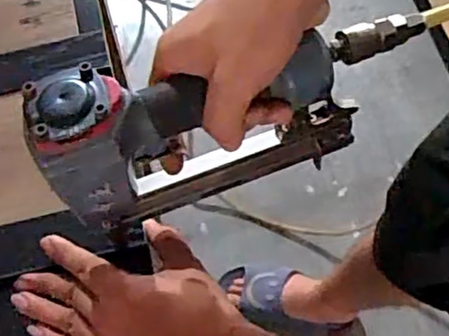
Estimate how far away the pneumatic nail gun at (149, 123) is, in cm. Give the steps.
Opposite edges: (21, 91), (427, 28)
Real span ≈ 28.4 cm
Span in the image = √((427 - 21)² + (91 - 28)²) = 411 px
Focal length ≈ 630 px
Distance from the camera = focal length × real span / span in the image = 630 × 28.4 / 411 = 43.5 cm
